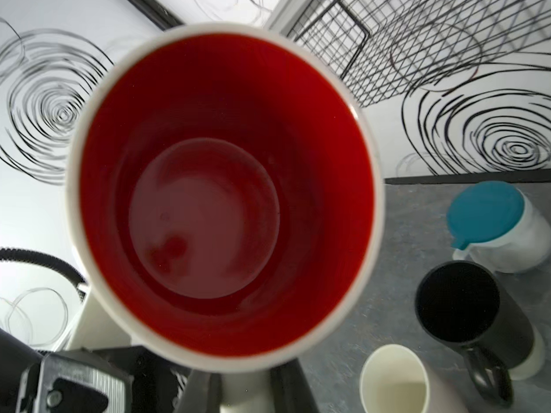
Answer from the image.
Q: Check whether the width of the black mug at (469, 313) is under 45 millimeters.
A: no
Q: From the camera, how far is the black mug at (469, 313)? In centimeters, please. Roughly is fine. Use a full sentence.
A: Looking through the camera, the black mug at (469, 313) is about 35 centimeters away.
